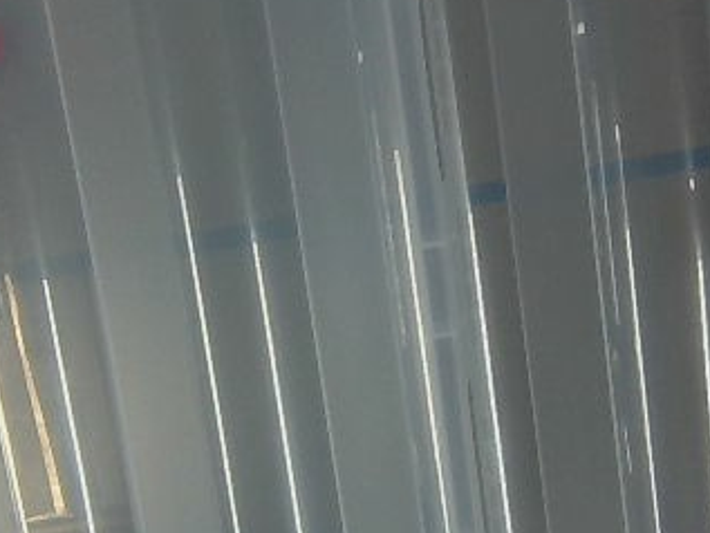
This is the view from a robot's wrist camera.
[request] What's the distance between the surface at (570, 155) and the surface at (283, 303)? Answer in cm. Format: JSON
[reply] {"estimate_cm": 14.8}
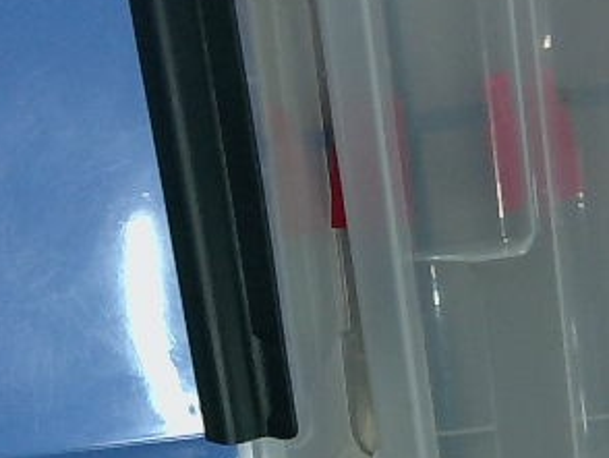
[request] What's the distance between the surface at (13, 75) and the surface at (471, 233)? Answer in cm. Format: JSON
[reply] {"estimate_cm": 22.0}
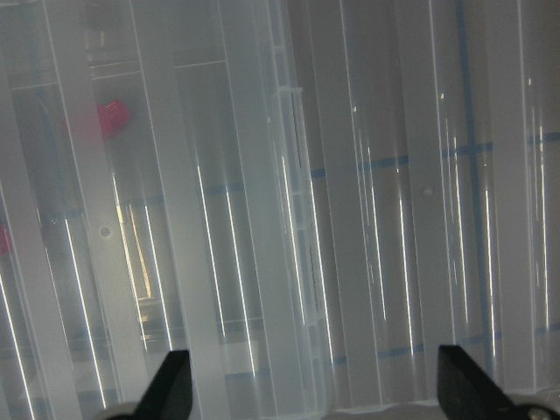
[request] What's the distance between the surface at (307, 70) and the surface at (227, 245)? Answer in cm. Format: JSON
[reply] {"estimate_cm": 22.4}
